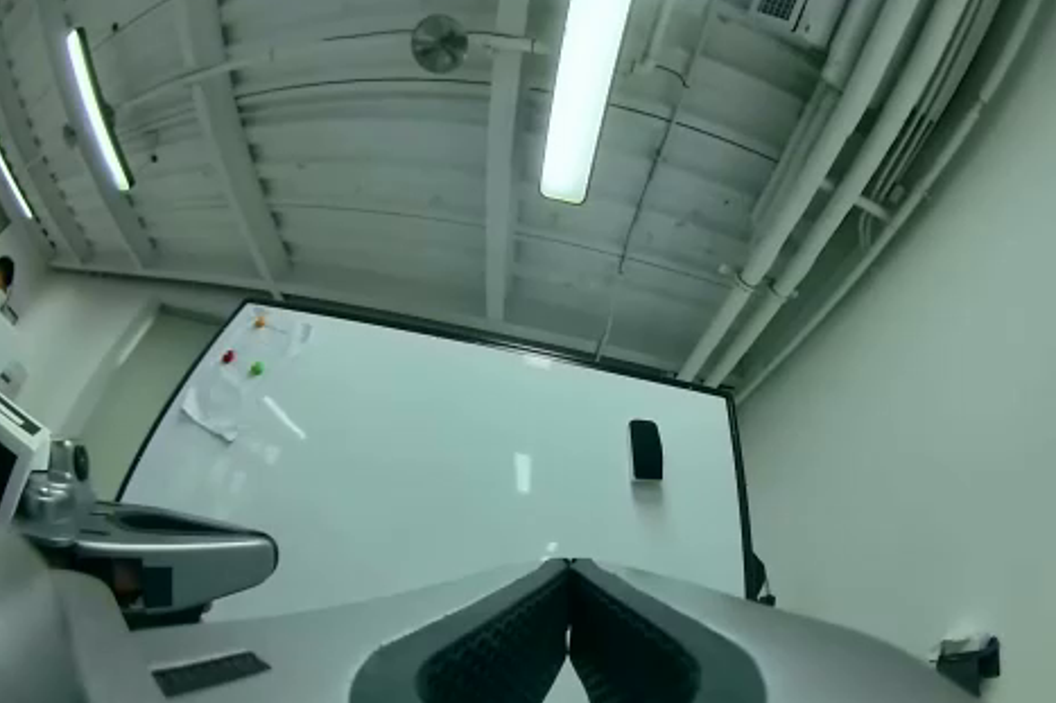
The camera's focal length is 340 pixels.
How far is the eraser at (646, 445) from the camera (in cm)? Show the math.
Actual size ≈ 11.4 cm
Endpoints: (646, 419), (646, 482)
Size in the image = 482 − 419 = 63 px
Depth = focal length × actual size / size in the image = 340 × 11.4 / 63 = 61.5 cm
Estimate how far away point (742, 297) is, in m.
1.455
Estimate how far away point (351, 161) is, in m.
1.452
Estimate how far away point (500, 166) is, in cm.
128.3
